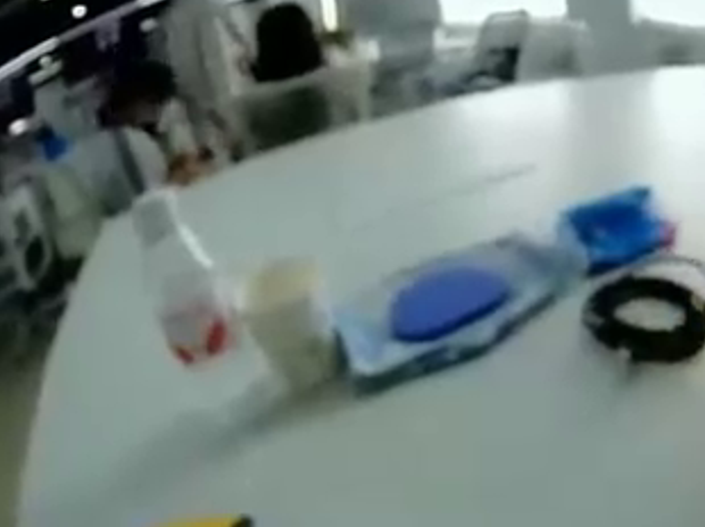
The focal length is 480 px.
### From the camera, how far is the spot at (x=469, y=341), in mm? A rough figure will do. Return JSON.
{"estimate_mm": 347}

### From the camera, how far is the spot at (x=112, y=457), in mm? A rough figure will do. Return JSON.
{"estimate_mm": 355}

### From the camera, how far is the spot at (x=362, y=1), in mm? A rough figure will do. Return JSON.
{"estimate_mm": 5320}

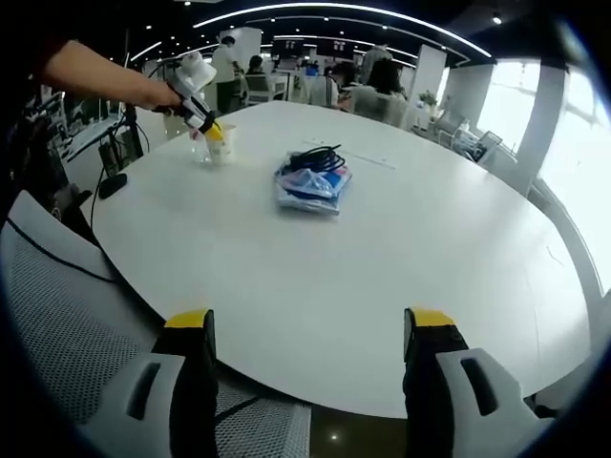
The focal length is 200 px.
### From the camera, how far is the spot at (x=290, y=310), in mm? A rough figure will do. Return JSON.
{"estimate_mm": 215}

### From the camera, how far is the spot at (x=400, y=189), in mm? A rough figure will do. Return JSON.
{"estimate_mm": 440}

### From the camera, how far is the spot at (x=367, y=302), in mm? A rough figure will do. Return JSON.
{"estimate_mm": 230}

